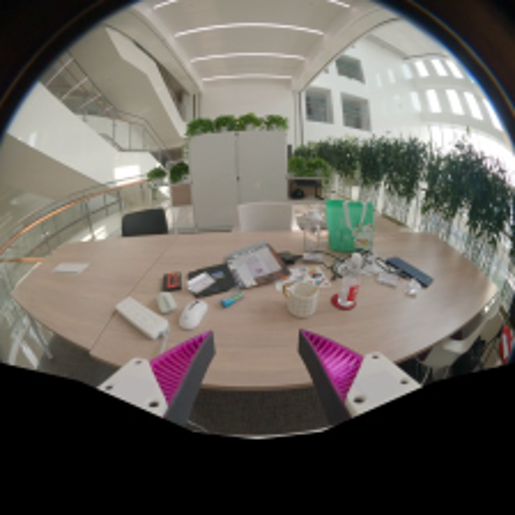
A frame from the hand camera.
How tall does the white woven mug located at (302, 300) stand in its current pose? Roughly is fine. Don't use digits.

three inches

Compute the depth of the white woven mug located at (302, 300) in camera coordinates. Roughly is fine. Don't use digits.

twenty-one inches

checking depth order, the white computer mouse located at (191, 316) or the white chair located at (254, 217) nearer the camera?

the white computer mouse

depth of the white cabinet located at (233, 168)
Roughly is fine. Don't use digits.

one hundred sixteen inches

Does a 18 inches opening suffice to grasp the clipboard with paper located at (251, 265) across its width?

yes

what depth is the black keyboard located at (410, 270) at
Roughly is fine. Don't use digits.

twenty-nine inches

